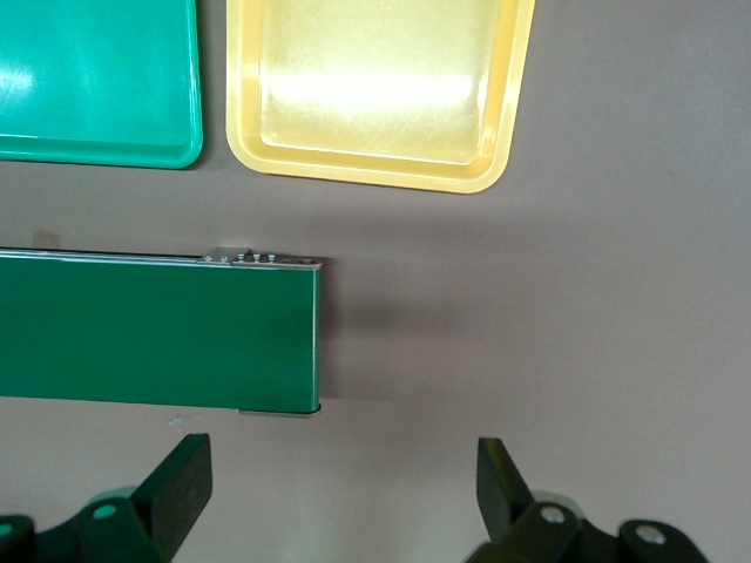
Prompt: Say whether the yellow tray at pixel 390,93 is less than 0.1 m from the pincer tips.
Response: No

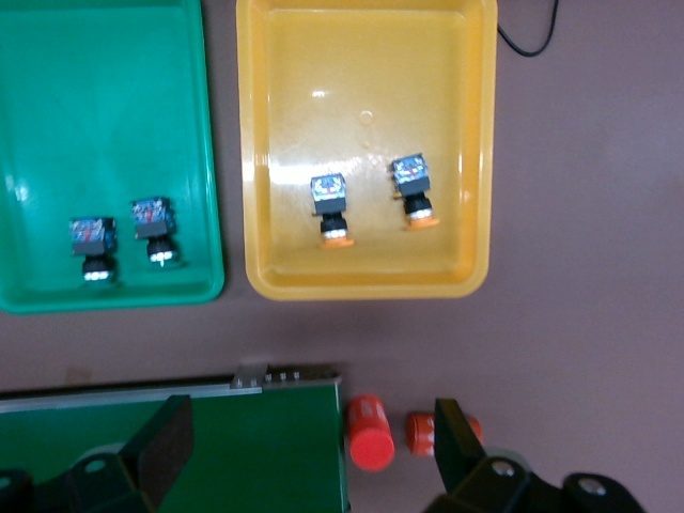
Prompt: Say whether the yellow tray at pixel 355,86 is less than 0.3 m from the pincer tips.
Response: No

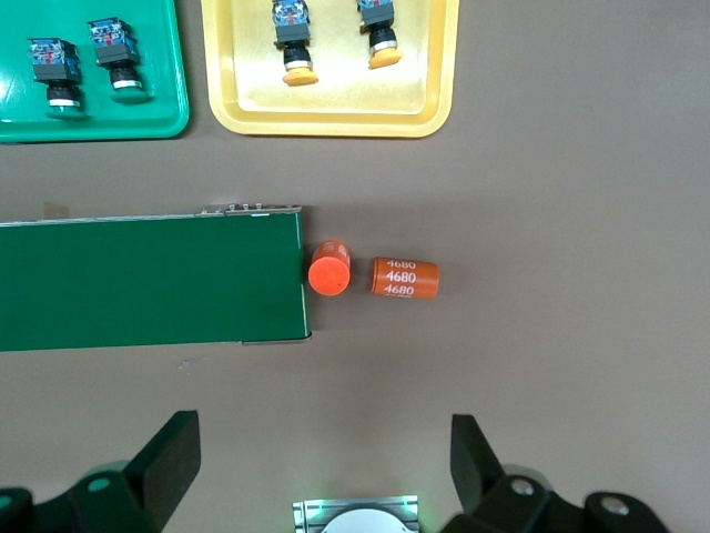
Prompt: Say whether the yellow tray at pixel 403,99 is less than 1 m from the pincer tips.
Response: Yes

